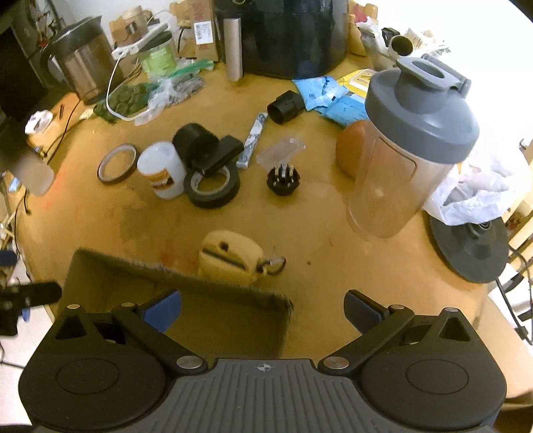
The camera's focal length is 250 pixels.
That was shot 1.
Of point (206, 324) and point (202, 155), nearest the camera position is point (206, 324).
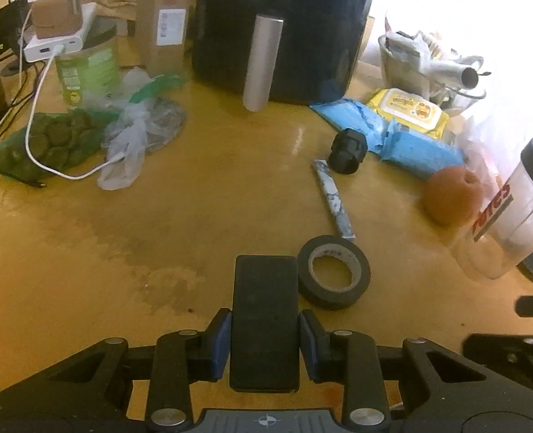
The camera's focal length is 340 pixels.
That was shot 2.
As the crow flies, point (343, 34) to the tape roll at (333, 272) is 328mm.
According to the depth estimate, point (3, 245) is 282mm from the camera.
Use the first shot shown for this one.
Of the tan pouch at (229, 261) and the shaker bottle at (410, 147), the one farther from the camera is the tan pouch.
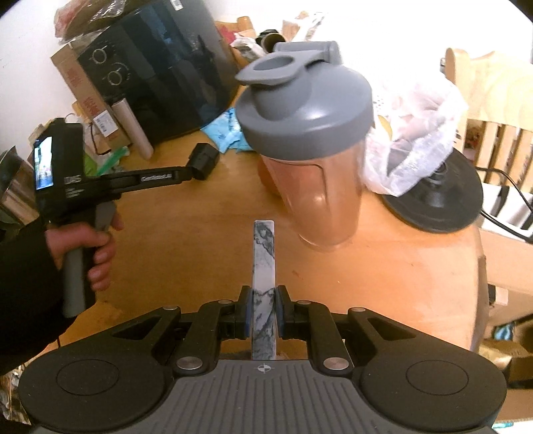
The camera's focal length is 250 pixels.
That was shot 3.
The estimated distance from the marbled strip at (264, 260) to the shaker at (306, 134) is 70mm.
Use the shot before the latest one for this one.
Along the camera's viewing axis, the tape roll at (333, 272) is 324mm out.
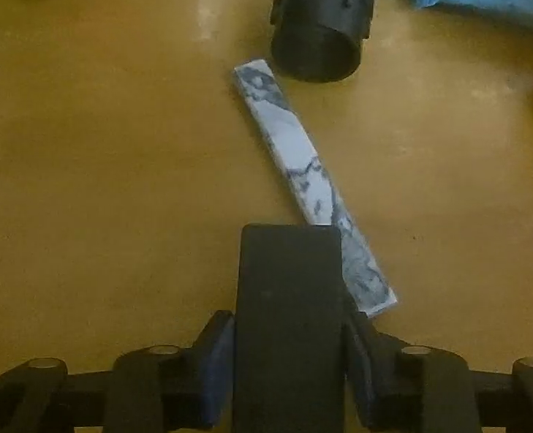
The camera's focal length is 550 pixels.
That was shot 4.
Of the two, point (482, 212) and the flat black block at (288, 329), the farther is point (482, 212).
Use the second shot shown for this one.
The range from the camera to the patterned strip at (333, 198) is 373mm.
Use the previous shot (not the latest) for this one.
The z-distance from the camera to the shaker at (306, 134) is 122mm.
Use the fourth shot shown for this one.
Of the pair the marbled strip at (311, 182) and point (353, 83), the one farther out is point (353, 83).
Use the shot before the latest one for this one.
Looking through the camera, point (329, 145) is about 129mm away.
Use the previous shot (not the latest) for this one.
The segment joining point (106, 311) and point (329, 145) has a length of 378mm.
